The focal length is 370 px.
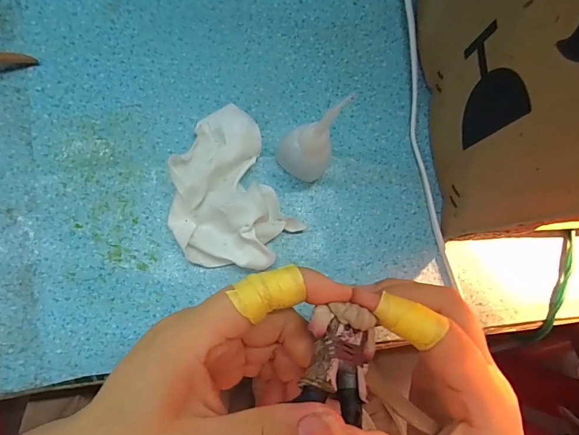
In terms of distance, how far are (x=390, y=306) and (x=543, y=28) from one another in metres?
0.145

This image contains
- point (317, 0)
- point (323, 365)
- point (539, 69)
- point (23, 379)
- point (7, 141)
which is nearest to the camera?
point (323, 365)

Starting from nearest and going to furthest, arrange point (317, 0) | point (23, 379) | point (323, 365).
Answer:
1. point (323, 365)
2. point (23, 379)
3. point (317, 0)

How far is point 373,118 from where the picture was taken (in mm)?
283

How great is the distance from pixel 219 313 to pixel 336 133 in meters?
0.178

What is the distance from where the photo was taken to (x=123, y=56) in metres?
0.264

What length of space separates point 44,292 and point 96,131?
4.37 inches

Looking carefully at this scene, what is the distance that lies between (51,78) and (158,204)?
11.3 cm

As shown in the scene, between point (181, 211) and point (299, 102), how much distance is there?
0.117 m

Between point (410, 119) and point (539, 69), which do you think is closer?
point (539, 69)

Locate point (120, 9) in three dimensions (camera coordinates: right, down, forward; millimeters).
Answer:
(-121, -148, 270)

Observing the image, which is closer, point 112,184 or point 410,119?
point 112,184

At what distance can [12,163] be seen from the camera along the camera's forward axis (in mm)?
238

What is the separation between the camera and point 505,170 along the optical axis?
20.2 centimetres

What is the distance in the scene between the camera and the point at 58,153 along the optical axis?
0.245 meters

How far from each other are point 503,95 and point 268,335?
173 millimetres

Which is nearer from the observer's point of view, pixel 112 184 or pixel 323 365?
pixel 323 365

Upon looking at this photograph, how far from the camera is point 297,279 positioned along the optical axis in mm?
149

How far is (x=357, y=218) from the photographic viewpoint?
26.7 cm

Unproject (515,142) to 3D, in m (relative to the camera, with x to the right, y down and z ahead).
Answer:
(0.115, -0.037, 0.194)

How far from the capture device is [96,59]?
0.855 ft

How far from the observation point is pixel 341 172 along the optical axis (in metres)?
0.272

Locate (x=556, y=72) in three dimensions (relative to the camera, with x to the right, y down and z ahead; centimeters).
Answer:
(11.7, -6.3, 17.0)
